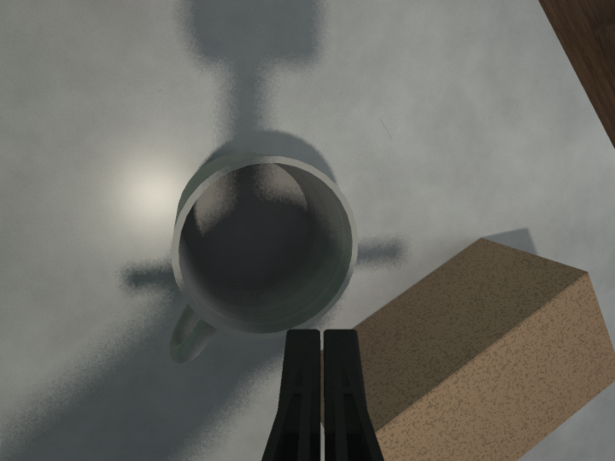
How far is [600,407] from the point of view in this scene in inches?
15.63

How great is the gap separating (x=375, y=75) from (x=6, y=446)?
12.97 inches

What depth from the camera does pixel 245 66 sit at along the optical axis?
239 mm

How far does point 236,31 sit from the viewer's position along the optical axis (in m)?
0.234

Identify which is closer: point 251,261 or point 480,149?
point 251,261

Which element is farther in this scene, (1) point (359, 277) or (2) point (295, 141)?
(1) point (359, 277)

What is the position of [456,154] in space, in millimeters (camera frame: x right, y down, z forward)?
(109, -55, 292)

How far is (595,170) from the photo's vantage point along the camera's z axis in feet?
1.091

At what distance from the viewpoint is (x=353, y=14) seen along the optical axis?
0.251 metres

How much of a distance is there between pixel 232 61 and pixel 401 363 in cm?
20.8

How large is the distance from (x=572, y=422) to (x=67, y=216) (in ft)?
1.543

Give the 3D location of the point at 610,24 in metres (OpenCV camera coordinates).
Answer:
(1.020, -0.695, 1.344)

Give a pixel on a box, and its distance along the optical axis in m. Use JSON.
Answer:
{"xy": [483, 357], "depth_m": 0.219}

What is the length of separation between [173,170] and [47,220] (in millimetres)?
75

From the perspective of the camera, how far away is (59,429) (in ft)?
0.828

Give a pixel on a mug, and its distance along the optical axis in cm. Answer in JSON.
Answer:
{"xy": [258, 249], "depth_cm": 26.1}

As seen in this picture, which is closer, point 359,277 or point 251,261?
point 251,261

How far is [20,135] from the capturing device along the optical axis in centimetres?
21.5

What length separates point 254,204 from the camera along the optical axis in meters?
0.254
